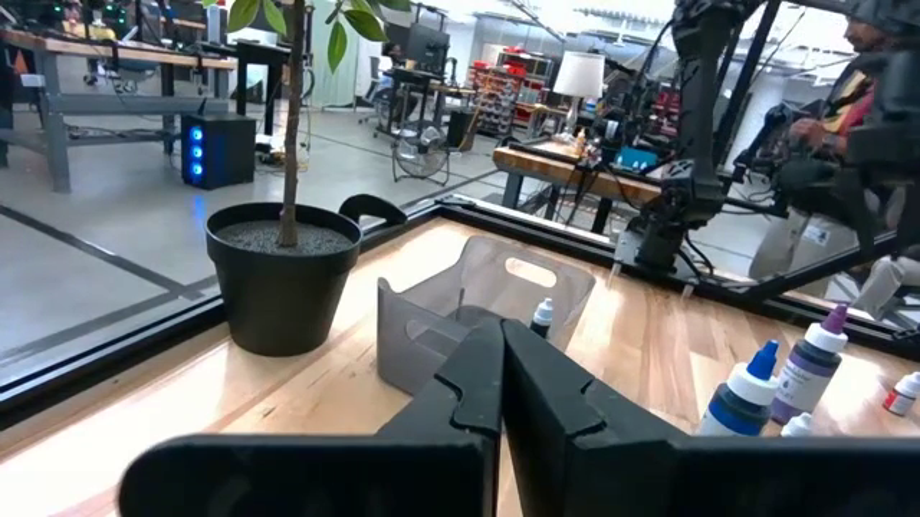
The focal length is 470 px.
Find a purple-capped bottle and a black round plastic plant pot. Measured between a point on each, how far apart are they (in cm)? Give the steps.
Purple-capped bottle: pixel (812, 361), depth ≈ 40.6 cm
Black round plastic plant pot: pixel (279, 287), depth ≈ 34.2 cm
Difference across the image ≈ 44.8 cm
Depth difference = 40.6 - 34.2 = 6.4 cm
Straight-line distance = sqrt(difference across the image^2 + depth difference^2) = sqrt(44.8^2 + 6.4^2) = 45.3 cm
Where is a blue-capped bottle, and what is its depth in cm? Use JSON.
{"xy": [736, 417], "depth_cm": 30.6}
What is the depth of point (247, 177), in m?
3.158
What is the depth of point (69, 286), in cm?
175.7
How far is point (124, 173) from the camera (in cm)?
299.3
